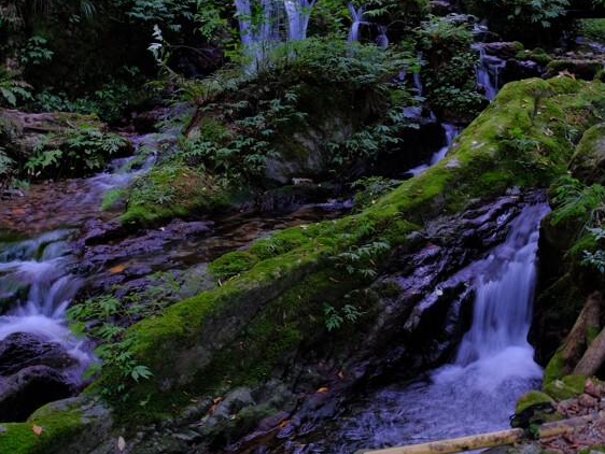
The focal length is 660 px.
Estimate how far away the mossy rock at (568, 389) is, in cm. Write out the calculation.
Endpoints: (543, 391), (586, 377)
True size ≈ 28.3 cm
Apparent size = √((586 - 543)² + (391 - 377)²) = 45 px
Depth = focal length × true size / apparent size = 660 × 28.3 / 45 = 415.1 cm
